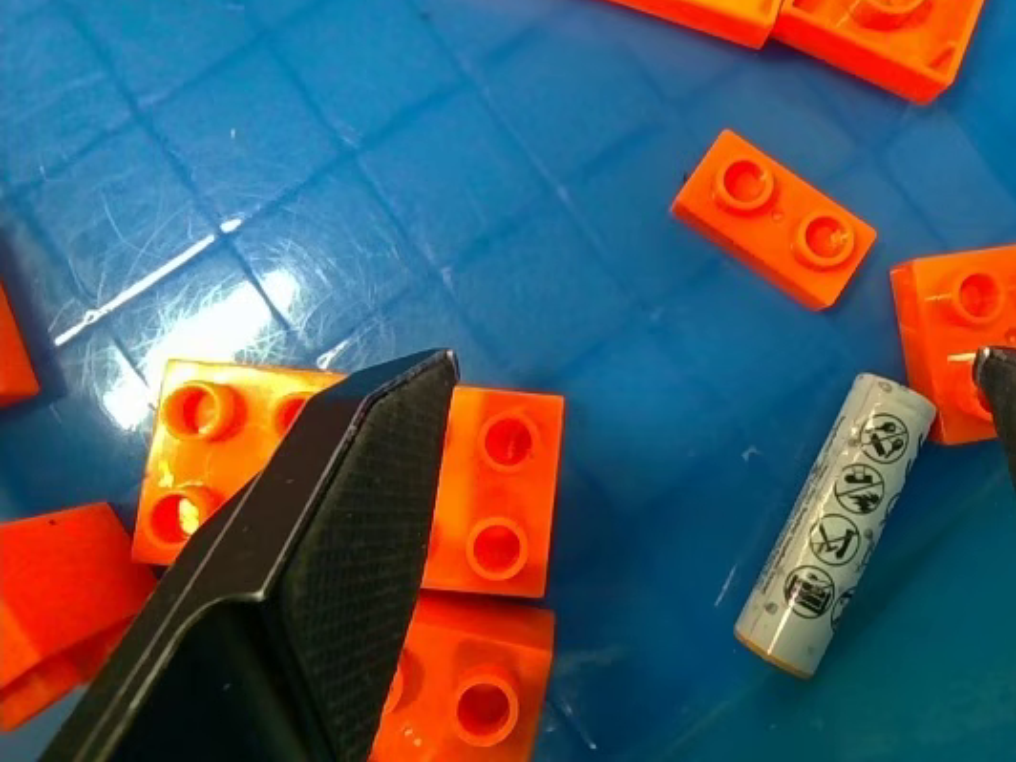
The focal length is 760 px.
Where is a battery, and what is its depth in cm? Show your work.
Pixel: (787, 623)
Edge pixels: (769, 661), (903, 386)
Apparent size = sqrt((903 - 769)^2 + (661 - 386)^2) = 306 px
Physical size ≈ 4.6 cm
Distance = focal length * physical size / apparent size = 760 * 4.6 / 306 = 11.4 cm
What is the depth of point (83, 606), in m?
0.10
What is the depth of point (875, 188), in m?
0.14
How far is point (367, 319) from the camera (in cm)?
12.8
